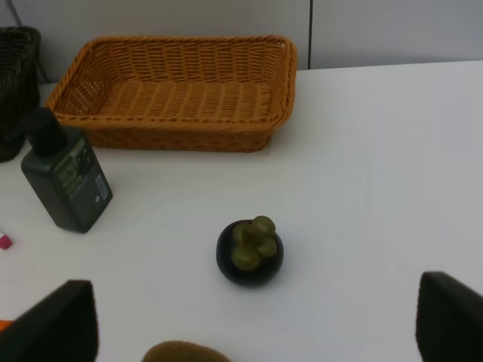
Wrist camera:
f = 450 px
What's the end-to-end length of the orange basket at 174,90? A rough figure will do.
13 in.
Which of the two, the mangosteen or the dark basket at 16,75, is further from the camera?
The dark basket.
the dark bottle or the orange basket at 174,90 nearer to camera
The dark bottle.
